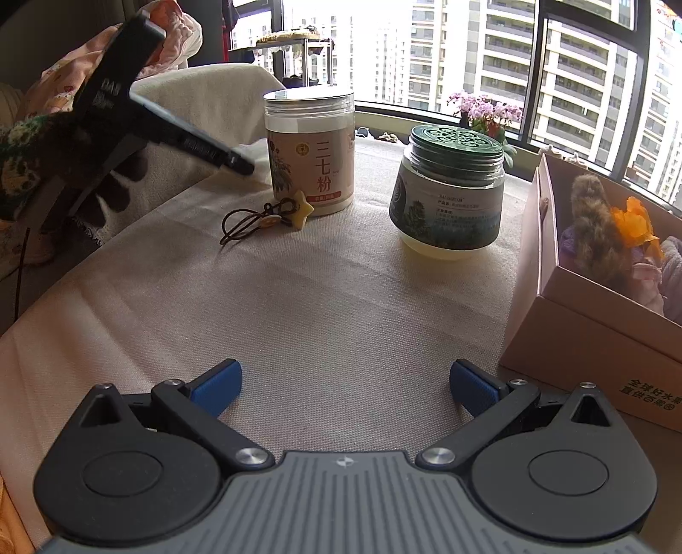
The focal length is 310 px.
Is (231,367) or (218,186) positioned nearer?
(231,367)

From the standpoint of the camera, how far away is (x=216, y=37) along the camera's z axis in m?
0.71

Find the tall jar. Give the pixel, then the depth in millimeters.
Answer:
[310,151], 225 millimeters

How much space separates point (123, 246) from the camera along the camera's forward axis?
241 mm

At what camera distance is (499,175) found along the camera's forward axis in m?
0.18

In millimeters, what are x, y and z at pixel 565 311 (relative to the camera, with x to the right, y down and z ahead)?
(98, 10, 116)

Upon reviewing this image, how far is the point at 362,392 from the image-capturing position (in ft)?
0.48

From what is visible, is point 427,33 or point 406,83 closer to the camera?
point 427,33

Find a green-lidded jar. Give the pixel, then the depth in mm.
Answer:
(451, 191), 183 mm

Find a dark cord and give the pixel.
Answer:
(273, 215)

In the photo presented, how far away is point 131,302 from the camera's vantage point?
0.626 feet

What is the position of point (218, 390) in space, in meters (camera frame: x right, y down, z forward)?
(-0.046, 0.038, 0.107)

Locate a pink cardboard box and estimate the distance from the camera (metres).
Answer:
(597,323), 0.109 metres

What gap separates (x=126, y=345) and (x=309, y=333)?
4.66 inches

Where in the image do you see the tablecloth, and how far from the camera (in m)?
(341,307), 0.189 m

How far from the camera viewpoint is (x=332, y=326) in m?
0.18

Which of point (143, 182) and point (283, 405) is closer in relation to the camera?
point (283, 405)

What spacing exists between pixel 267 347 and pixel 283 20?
9.411 ft

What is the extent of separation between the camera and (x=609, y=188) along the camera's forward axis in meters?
0.21

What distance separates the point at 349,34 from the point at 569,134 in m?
1.68

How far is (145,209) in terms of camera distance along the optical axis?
0.932ft

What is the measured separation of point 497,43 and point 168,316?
220.3 centimetres
